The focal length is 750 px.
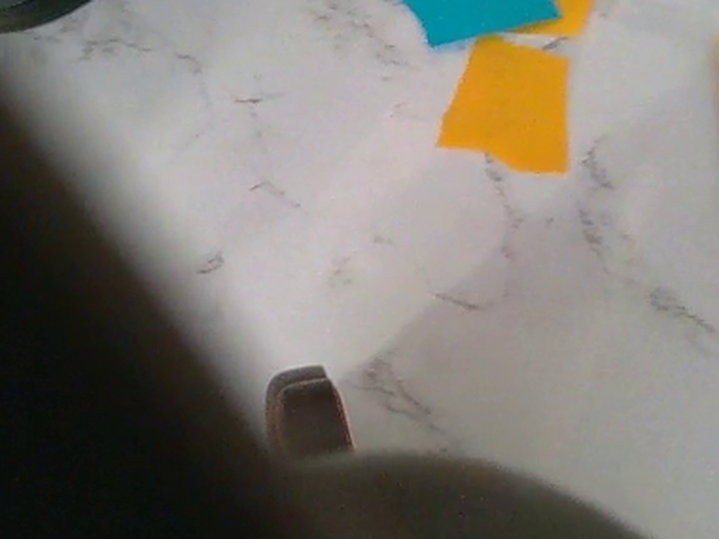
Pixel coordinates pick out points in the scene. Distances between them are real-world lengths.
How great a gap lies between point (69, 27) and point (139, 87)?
6.6cm

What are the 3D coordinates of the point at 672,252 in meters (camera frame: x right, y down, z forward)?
(0.098, -0.005, 0.230)

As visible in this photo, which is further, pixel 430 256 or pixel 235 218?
pixel 235 218

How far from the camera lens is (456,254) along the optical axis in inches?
10.18

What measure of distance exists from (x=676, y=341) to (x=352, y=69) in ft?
0.518

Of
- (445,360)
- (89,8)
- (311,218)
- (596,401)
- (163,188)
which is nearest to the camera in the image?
(596,401)

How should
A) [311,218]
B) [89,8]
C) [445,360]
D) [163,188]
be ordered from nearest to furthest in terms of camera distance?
[445,360] < [311,218] < [163,188] < [89,8]

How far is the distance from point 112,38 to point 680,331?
284 millimetres

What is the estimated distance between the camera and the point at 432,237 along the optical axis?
0.263 metres

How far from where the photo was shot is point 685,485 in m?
0.214

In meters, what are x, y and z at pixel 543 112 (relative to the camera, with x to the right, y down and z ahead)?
(0.065, -0.055, 0.258)

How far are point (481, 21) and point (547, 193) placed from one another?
2.93 inches

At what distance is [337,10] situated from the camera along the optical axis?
0.304m

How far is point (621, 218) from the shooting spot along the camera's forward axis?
239 millimetres

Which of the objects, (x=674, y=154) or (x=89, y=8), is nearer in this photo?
(x=674, y=154)

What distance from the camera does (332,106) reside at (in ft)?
0.964

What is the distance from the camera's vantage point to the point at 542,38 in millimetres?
265

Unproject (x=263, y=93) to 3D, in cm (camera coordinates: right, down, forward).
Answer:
(-4.0, -7.4, 30.9)

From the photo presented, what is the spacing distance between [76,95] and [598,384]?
0.271 m

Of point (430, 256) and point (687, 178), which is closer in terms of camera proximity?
point (687, 178)

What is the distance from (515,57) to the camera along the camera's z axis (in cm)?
26.7

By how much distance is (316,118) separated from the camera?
0.296 meters

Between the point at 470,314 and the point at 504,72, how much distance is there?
90 mm
